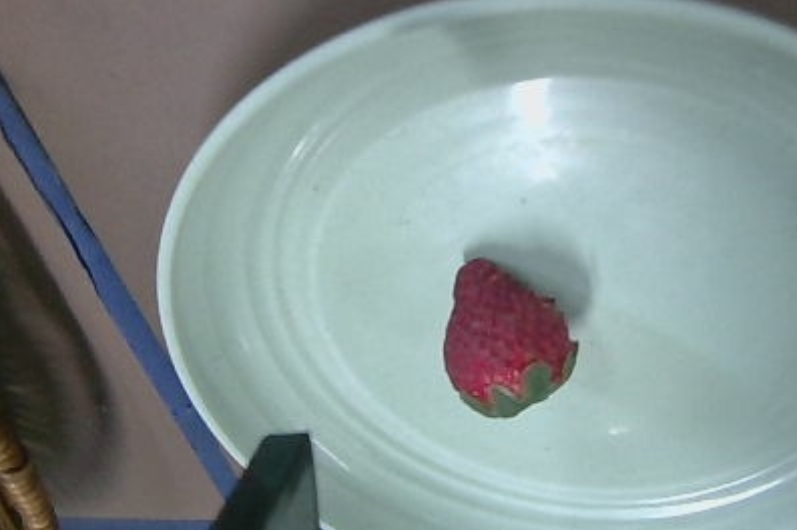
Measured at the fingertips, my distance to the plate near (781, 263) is seventy-two millimetres.
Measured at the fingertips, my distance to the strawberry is fifty-six millimetres.
